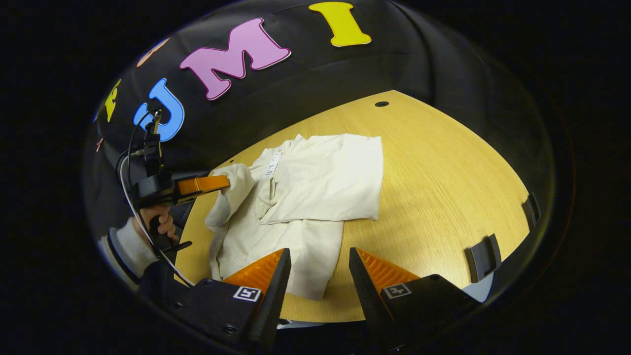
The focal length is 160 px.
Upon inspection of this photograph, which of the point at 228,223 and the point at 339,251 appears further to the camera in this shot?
the point at 228,223

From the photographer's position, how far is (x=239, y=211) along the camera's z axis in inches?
14.93

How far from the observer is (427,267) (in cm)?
14.3

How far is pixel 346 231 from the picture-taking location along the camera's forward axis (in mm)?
245

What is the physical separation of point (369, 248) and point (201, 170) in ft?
3.077

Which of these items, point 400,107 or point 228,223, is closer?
point 228,223

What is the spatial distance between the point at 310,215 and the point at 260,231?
5.16 inches

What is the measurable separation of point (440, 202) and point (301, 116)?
2.031ft

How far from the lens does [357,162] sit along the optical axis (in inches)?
12.91

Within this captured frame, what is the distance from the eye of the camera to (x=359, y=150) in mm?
353

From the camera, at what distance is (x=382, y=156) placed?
311 millimetres

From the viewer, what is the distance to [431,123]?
32.3cm

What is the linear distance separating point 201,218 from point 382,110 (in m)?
0.822

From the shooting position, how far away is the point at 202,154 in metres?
0.657

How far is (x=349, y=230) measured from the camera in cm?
24.2

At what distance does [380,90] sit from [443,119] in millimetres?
371

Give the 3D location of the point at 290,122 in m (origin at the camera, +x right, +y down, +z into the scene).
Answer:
(-0.116, -0.293, 0.643)

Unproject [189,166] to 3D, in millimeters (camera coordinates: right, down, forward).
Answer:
(-728, -99, 687)

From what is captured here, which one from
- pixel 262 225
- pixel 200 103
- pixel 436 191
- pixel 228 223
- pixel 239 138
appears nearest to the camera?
pixel 436 191

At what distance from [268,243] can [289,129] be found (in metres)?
0.537

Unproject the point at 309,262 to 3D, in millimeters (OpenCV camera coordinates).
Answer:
(-10, 139, 211)

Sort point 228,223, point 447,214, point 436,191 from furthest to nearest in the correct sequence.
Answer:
1. point 228,223
2. point 436,191
3. point 447,214

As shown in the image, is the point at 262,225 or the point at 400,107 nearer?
the point at 262,225
